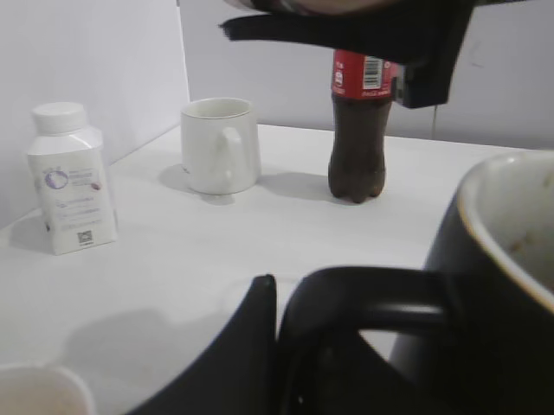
If a robot used the white bottle at (x=71, y=189)'s position as its estimate of where the white mug is, which way would that estimate be off in the image, right or left?

left

If the arm must grab whichever item is horizontally nearer the right edge of the image, which does it take, the cola bottle at (x=358, y=130) or the white mug?

the cola bottle

For someone standing behind the camera and facing the same way, is the white bottle at (x=71, y=189) to their left or right of the cola bottle at (x=358, y=130)?

left

